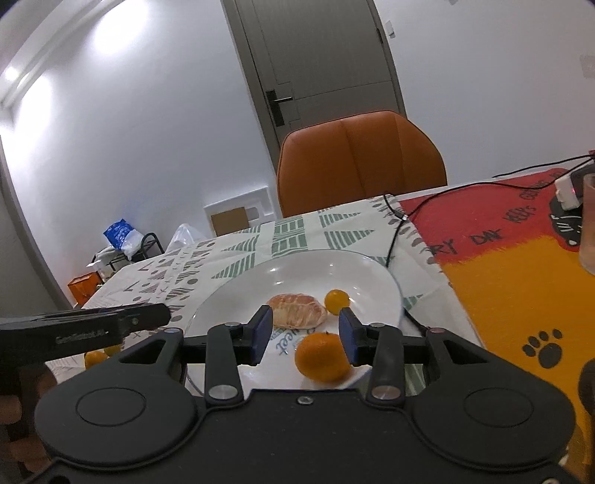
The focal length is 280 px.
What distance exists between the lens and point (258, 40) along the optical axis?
4.316 ft

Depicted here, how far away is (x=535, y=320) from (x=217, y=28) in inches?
76.03

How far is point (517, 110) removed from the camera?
1.892 feet

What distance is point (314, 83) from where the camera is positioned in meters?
1.449

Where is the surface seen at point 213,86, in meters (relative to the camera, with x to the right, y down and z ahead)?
(-0.567, -0.980, 1.440)

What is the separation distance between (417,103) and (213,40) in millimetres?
1283

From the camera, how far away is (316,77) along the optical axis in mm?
1432

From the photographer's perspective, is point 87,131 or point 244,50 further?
point 87,131

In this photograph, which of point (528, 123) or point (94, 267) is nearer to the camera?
point (528, 123)

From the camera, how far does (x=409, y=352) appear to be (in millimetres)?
85

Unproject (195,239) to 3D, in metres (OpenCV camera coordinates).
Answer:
(-0.703, -0.043, 1.681)

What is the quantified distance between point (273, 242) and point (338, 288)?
20.0 cm

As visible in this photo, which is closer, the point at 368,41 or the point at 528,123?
the point at 528,123

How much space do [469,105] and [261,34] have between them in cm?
124.4

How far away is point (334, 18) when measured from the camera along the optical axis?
1.253 m

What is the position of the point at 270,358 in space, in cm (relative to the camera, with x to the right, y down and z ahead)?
(-3.2, 10.3, 23.9)

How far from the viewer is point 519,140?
628 millimetres

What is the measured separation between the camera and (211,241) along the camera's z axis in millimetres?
560

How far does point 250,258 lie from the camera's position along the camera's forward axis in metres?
0.434

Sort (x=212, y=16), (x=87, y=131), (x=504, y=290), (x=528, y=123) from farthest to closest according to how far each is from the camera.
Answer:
(x=87, y=131) > (x=212, y=16) > (x=528, y=123) > (x=504, y=290)

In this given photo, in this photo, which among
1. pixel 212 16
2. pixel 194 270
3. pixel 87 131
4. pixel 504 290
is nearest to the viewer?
pixel 504 290

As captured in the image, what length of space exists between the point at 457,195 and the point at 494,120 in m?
0.569

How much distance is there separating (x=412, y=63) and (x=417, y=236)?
131.0 centimetres
